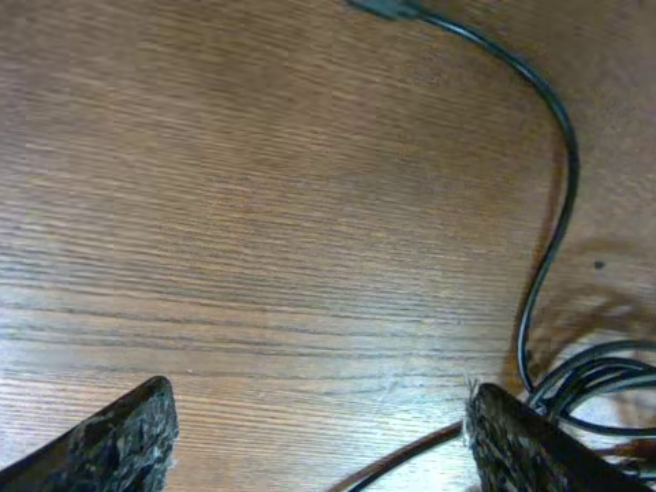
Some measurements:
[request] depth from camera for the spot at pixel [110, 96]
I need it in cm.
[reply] 13.0
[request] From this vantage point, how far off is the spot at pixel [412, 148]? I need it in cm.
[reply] 14.7
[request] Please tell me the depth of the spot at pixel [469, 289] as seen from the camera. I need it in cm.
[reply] 16.7
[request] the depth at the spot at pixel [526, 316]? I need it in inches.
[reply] 6.7
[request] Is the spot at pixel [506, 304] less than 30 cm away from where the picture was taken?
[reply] Yep.
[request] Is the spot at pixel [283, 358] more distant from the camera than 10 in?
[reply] Nope.
